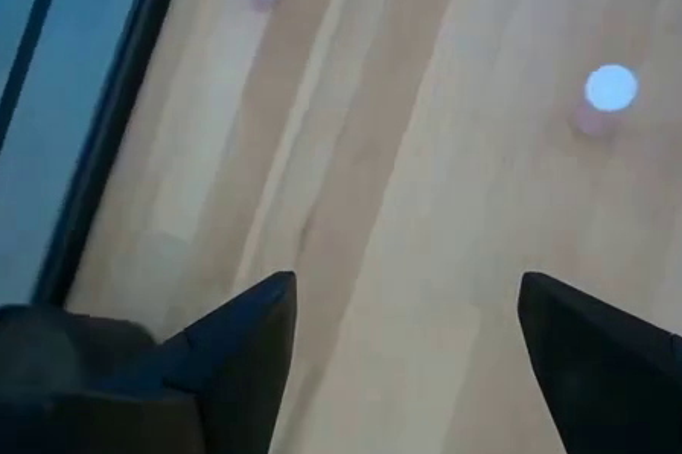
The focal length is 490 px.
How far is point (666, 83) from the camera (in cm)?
32.7
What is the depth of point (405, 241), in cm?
35.8
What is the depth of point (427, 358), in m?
0.344
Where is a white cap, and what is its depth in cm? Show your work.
Pixel: (612, 83)
Opposite edges: (585, 88), (637, 88)
Size in the image = 637 − 585 = 52 px
True size ≈ 2.7 cm
Depth = focal length × true size / size in the image = 490 × 2.7 / 52 = 25.4 cm
